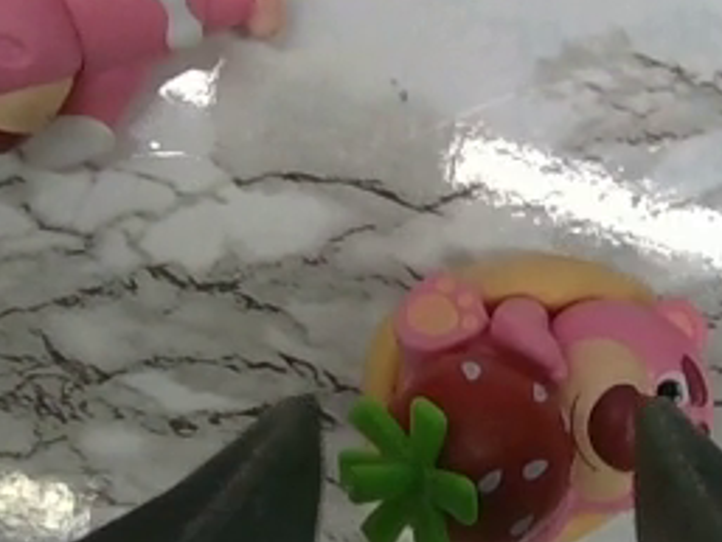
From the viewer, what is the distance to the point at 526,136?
0.207 meters

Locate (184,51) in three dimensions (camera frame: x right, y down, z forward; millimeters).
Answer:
(-31, -39, 202)

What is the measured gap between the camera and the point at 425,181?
20.7 centimetres

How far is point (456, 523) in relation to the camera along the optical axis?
0.145 meters

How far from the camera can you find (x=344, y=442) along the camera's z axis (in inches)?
8.29

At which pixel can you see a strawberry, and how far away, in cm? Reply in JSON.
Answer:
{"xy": [526, 417], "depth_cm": 14.9}

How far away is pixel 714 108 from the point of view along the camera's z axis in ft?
0.683

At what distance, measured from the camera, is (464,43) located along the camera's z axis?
0.671 ft

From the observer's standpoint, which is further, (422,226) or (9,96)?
(422,226)

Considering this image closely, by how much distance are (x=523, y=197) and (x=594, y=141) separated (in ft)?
0.057

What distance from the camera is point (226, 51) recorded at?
0.665 ft

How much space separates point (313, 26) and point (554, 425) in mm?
91

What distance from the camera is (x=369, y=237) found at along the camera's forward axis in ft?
0.679

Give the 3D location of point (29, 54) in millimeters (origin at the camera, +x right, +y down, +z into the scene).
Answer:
(-48, -32, 170)

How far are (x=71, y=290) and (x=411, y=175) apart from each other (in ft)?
0.210

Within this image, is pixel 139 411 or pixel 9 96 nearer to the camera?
pixel 9 96

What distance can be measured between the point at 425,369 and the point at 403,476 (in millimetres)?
20
